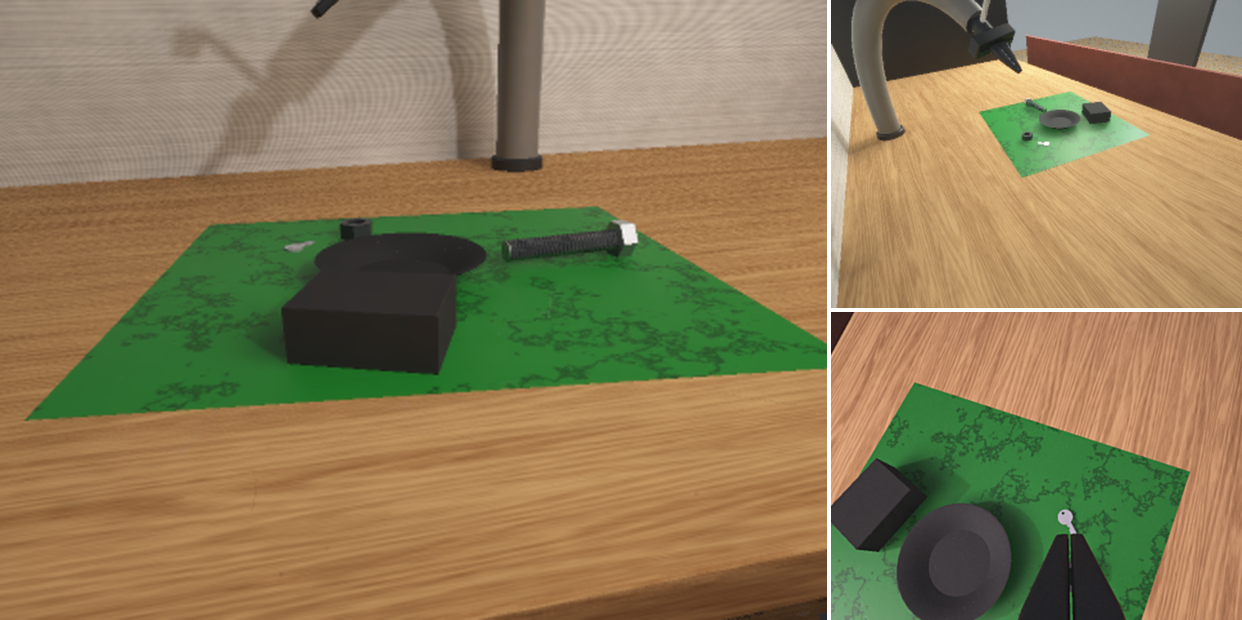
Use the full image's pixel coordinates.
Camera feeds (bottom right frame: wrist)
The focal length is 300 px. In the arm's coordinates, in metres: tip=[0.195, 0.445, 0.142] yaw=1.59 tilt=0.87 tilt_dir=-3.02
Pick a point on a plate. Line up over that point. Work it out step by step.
Plate: at (954, 565)
Spot straight below the gripper: (1091, 559)
Error right in the image ≈ -0.177 m
Error up in the image ≈ -0.001 m
Image right, in the arm's axes = (cos(yaw), sin(yaw)) = (cos(1.59), sin(1.59)) = (-0.019, 1.000)
Image up, in the arm's axes = (-sin(yaw), cos(yaw)) = (-1.000, -0.019)
Move = error right × image right + error up × image up = -0.177 × (-0.019, 1.000) + (-0.001) × (-1.000, -0.019) = (0.004, -0.177) m
Target = tip + move = (0.195, 0.445) + (0.004, -0.177) = (0.199, 0.268) m
Distance to move = √(0.004² + (-0.177)²) = 0.177 m
Lined up already (within 0.02 m)? 0.177 ≥ 0.02, so no
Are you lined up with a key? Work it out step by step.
Key: at (1066, 520)
Spot straight below the gripper: (1091, 559)
Error right in the image ≈ -0.030 m
Error up in the image ≈ 0.051 m
Image right, in the arm's axes = (cos(yaw), sin(yaw)) = (cos(1.59), sin(1.59)) = (-0.019, 1.000)
Image up, in the arm's axes = (-sin(yaw), cos(yaw)) = (-1.000, -0.019)
Move = error right × image right + error up × image up = -0.030 × (-0.019, 1.000) + 0.051 × (-1.000, -0.019) = (-0.050, -0.031) m
Target = tip + move = (0.195, 0.445) + (-0.050, -0.031) = (0.145, 0.414) m
Distance to move = √((-0.050)² + (-0.031)²) = 0.059 m
Lined up (within 0.02 m)? 0.059 ≥ 0.02, so no
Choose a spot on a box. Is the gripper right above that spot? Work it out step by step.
Box: at (875, 506)
Spot straight below the gripper: (1091, 559)
Error right in the image ≈ -0.272 m
Error up in the image ≈ 0.074 m
Image right, in the arm's axes = (cos(yaw), sin(yaw)) = (cos(1.59), sin(1.59)) = (-0.019, 1.000)
Image up, in the arm's axes = (-sin(yaw), cos(yaw)) = (-1.000, -0.019)
Move = error right × image right + error up × image up = -0.272 × (-0.019, 1.000) + 0.074 × (-1.000, -0.019) = (-0.069, -0.273) m
Target = tip + move = (0.195, 0.445) + (-0.069, -0.273) = (0.126, 0.172) m
Distance to move = √((-0.069)² + (-0.273)²) = 0.282 m
Lined up (within 0.02 m)? 0.282 ≥ 0.02, so no
